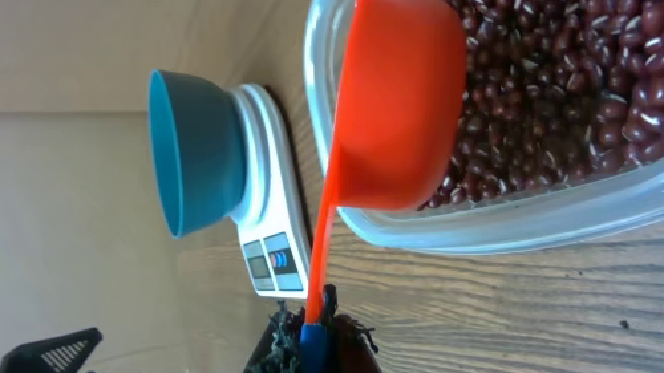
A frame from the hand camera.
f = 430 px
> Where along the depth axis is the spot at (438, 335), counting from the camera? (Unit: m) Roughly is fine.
0.25 meters.
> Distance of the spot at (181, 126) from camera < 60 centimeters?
Yes.
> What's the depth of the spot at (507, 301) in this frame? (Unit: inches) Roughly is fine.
8 inches.
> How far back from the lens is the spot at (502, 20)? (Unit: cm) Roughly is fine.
16 centimeters.
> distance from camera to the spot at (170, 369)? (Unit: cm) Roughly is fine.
112 centimeters.
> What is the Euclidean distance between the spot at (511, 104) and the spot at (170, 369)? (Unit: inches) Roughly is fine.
47 inches.
